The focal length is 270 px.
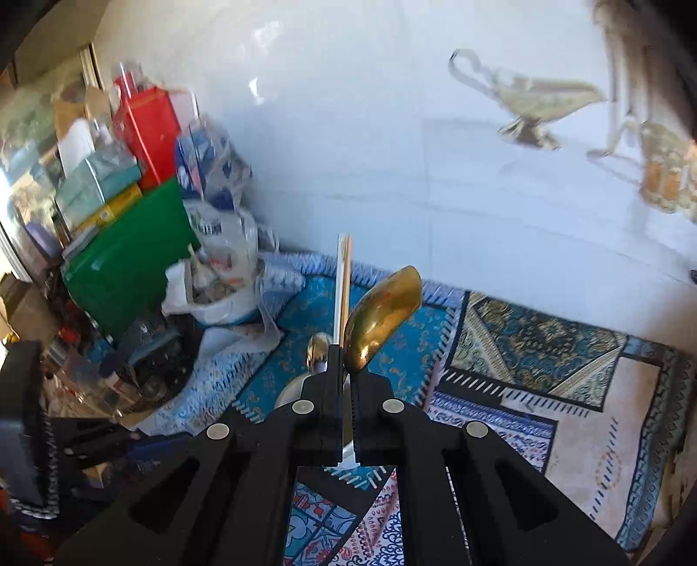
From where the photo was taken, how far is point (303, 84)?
22.7 cm

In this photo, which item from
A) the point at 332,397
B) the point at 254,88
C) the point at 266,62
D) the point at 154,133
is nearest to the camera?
the point at 332,397

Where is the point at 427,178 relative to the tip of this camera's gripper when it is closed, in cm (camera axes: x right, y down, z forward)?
(8.5, -14.6, 11.4)

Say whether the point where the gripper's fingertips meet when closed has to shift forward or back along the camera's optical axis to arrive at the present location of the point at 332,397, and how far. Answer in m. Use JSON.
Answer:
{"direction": "back", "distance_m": 0.044}

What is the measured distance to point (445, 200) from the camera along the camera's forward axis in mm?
249

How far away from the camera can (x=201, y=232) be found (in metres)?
0.325

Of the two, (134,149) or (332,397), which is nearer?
(332,397)

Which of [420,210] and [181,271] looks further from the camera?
[181,271]

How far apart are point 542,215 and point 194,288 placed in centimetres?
50.2

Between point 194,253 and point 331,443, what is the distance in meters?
0.496

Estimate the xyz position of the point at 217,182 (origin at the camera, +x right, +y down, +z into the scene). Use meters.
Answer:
(-0.140, -0.120, 0.265)

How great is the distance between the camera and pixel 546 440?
0.204 metres

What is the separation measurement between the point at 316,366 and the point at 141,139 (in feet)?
1.552

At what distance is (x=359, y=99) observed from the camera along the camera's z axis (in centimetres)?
21.6

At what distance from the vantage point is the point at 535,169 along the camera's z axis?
0.559 ft

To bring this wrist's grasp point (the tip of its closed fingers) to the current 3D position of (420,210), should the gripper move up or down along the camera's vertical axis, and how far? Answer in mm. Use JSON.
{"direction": "up", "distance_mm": 121}

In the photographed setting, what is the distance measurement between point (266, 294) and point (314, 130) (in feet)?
0.726

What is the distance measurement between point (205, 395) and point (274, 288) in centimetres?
20.2

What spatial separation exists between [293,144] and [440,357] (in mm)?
330

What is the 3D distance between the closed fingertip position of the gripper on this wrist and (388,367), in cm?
22.4

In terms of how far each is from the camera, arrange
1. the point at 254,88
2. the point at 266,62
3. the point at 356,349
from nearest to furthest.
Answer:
1. the point at 356,349
2. the point at 266,62
3. the point at 254,88

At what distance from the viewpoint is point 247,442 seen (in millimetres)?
65

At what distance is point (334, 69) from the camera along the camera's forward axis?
0.655ft

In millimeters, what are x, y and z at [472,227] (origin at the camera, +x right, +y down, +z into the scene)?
(137, -64, 251)

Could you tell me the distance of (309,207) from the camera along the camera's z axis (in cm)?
36.6

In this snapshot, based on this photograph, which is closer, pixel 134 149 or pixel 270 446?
pixel 270 446

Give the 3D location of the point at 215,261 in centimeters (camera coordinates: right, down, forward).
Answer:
(-17.7, -3.8, 34.8)
